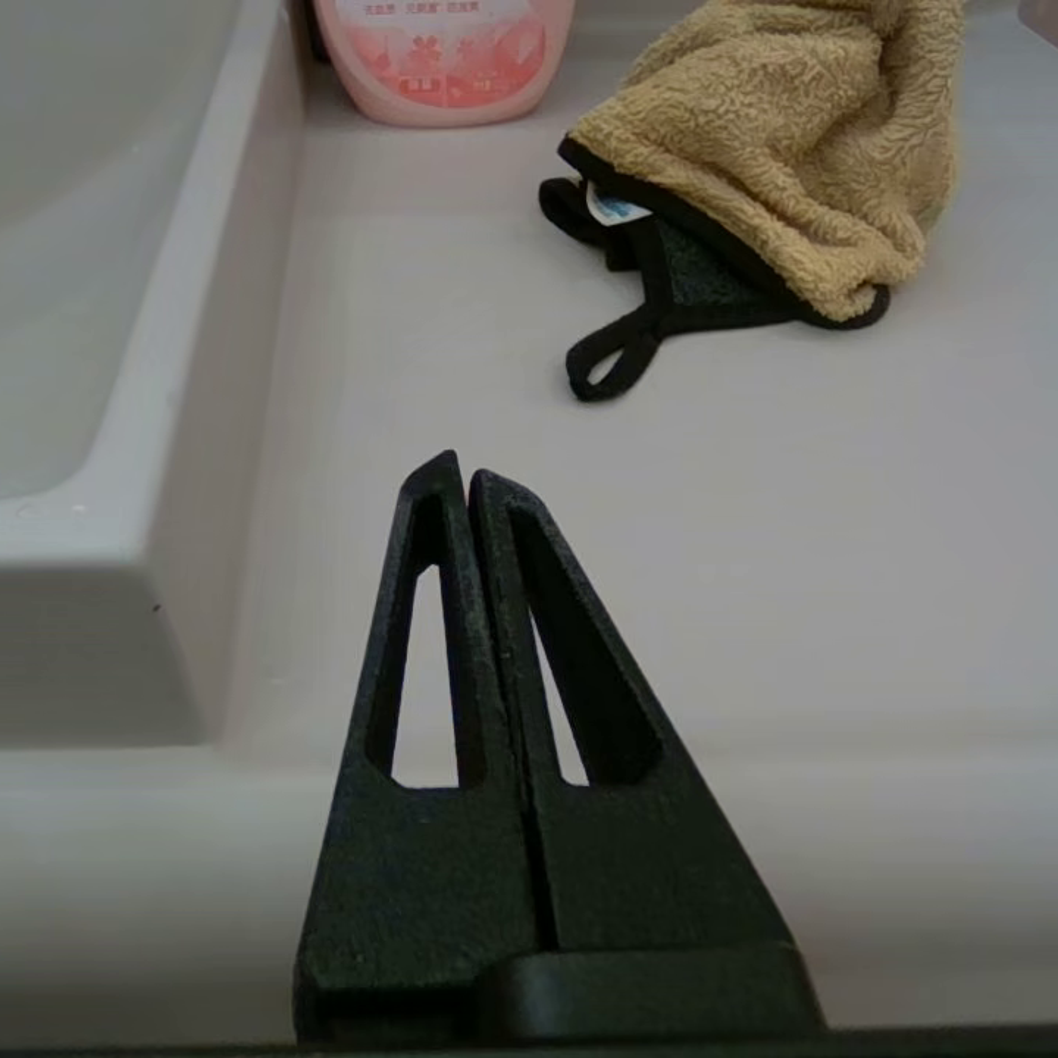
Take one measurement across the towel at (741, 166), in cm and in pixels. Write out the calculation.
Actual size ≈ 12.2 cm
Opposite edges: (572, 166), (955, 166)
Size in pixels = 955 − 572 = 383 px
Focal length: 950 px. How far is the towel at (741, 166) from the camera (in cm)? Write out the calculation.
Distance from the camera = focal length × actual size / size in pixels = 950 × 12.2 / 383 = 30.3 cm
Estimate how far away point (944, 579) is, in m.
0.237
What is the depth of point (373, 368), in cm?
30.2
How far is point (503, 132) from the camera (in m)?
0.417
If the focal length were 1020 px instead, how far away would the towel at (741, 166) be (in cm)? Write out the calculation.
Distance from the camera = focal length × actual size / size in pixels = 1020 × 12.2 / 383 = 32.5 cm
